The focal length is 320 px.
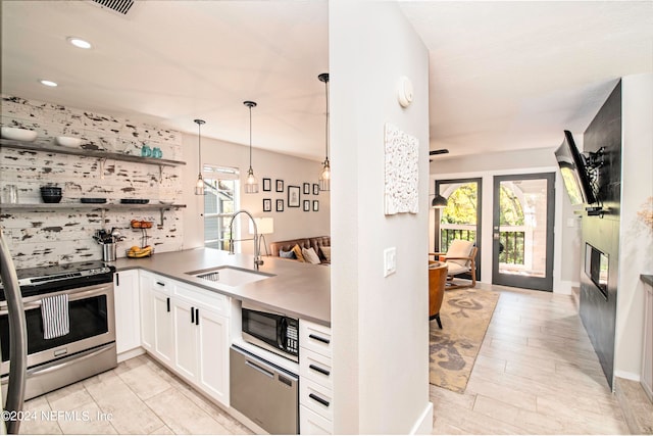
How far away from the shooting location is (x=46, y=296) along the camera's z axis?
243 cm

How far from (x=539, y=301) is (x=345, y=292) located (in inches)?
181

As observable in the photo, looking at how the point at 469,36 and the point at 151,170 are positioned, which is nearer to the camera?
the point at 469,36

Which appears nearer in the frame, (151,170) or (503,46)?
(503,46)

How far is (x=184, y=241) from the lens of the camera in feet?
14.0

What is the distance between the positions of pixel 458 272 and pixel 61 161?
17.6 feet

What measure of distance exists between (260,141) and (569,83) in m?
3.69

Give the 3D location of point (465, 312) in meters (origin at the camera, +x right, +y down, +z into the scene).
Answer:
(1.84, 1.25, 4.20)

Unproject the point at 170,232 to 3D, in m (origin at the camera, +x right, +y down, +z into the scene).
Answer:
(-2.00, 0.18, 4.09)

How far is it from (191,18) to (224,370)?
7.09 feet

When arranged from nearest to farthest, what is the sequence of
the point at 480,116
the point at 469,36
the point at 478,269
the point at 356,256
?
the point at 356,256 → the point at 469,36 → the point at 480,116 → the point at 478,269

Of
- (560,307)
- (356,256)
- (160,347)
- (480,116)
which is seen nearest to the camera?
(356,256)

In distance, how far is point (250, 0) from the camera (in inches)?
63.8

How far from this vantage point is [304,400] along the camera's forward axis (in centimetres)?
174

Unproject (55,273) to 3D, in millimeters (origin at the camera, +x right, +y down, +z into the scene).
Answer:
(-2304, 469, 2709)

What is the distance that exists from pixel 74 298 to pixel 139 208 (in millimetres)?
1394

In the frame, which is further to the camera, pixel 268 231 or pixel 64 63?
pixel 268 231

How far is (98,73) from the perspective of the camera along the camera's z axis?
2.42 metres

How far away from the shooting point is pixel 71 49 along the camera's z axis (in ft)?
6.86

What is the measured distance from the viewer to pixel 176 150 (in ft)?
13.6

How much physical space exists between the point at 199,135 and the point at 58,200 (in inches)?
73.3

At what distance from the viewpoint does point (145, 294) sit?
2955 mm

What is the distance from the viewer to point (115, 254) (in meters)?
3.42
